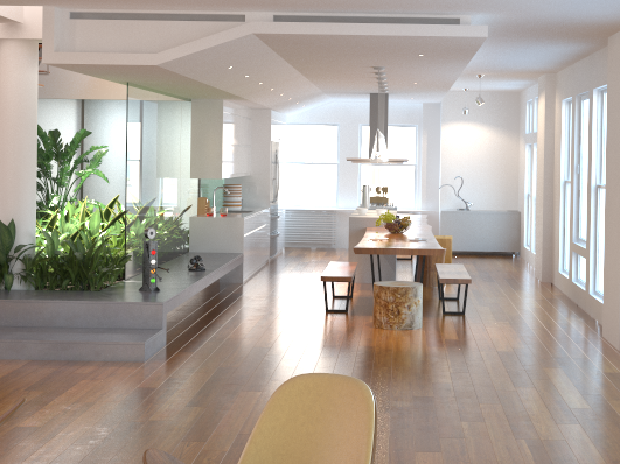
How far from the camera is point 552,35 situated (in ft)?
29.6

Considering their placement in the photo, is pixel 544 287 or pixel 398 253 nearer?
pixel 398 253

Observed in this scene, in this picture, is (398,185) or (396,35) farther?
(398,185)

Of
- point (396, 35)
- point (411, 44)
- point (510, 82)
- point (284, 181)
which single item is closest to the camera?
point (396, 35)

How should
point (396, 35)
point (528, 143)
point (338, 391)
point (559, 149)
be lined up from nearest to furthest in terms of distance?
1. point (338, 391)
2. point (396, 35)
3. point (559, 149)
4. point (528, 143)

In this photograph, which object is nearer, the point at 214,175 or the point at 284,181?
the point at 214,175

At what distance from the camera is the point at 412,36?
7866 millimetres

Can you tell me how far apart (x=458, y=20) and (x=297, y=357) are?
116 inches

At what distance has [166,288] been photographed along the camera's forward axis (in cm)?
953

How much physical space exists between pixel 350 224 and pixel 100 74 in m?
4.79

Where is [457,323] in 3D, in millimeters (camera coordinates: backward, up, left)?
(-9955, -881, -1418)

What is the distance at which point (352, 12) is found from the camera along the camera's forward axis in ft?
25.9

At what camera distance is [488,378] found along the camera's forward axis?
7.50m

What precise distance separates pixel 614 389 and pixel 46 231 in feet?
19.0

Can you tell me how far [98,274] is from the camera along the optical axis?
9236 mm

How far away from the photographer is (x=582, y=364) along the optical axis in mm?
8012

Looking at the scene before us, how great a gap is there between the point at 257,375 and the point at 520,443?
2.36 m

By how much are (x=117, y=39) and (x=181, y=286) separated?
2557 mm

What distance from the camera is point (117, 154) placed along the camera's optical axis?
13.7 meters

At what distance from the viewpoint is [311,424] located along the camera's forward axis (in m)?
4.04

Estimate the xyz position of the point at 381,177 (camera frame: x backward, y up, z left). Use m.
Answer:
(-17.90, 0.94, -1.24)

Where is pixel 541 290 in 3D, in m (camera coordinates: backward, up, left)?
(-12.43, -0.72, -2.80)

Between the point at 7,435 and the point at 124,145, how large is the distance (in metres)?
7.99
